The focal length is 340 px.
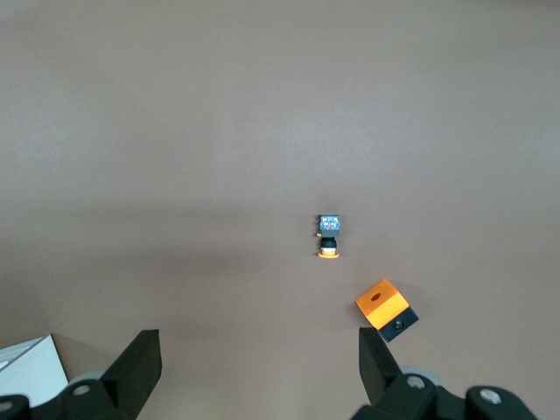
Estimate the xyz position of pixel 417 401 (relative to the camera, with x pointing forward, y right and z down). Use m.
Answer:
(0.096, 0.039, 0.054)

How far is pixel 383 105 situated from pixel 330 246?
271 mm

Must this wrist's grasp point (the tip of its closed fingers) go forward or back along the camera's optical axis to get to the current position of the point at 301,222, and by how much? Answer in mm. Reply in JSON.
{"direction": "forward", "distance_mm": 465}

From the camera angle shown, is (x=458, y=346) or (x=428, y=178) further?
(x=458, y=346)

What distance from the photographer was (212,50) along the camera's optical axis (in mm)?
584

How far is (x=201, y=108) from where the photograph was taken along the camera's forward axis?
0.596 m

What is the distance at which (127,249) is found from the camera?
62.2 cm

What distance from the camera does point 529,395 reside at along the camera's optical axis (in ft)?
2.260

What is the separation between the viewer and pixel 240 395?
0.669 meters

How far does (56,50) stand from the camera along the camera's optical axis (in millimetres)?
574

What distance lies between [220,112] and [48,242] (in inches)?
15.51

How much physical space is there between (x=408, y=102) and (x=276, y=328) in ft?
1.594

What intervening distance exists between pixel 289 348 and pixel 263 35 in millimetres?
580

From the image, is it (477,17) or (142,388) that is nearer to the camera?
(142,388)

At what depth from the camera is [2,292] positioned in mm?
622

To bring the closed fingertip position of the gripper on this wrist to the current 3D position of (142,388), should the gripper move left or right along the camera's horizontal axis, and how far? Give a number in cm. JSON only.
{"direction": "left", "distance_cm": 4.4}

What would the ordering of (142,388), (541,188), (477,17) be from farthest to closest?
(541,188) > (477,17) > (142,388)

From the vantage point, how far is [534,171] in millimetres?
629

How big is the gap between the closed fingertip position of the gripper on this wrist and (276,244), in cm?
46.9

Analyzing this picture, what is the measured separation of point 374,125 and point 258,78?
8.75 inches

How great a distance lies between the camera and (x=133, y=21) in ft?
1.880

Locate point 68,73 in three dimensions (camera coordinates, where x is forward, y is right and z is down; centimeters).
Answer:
(58.0, -36.9, -23.8)

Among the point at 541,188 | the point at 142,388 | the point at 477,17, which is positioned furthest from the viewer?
the point at 541,188

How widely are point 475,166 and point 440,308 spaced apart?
11.01 inches

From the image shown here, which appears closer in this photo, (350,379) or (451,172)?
(451,172)

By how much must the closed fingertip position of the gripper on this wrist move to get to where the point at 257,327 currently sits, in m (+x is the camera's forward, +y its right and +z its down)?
(0.488, -0.036, 0.164)

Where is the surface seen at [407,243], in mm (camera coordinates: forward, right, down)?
(640, 237, 61)
